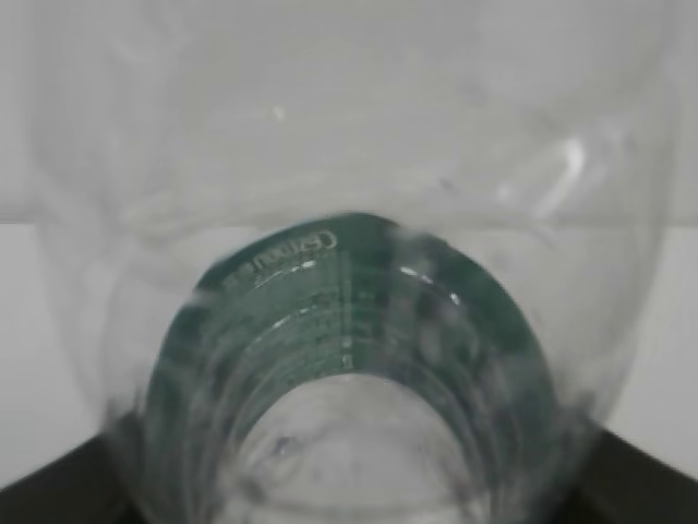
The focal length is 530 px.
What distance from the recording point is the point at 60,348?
0.33 m

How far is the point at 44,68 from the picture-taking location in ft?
1.24

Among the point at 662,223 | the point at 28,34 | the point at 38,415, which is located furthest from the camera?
the point at 662,223

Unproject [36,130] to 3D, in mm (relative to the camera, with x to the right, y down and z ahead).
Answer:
(-236, -83, 404)

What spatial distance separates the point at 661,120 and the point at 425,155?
182 mm

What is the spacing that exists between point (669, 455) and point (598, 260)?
160mm

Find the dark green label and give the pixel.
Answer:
(350, 328)

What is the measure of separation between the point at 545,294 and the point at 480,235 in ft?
0.21

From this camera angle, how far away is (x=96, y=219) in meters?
0.40

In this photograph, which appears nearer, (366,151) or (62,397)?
(62,397)

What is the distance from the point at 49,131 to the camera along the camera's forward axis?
39.9 cm

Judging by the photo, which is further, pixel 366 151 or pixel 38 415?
pixel 366 151

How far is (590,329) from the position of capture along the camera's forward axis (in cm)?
34.8

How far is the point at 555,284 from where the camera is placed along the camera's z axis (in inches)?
14.74

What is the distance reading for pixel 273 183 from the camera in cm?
41.2

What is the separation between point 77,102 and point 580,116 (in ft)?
1.23

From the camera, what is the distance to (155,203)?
1.330 ft

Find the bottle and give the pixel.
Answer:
(350, 218)

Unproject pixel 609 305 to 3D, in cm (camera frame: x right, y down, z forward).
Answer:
(17.4, 4.3, 36.4)
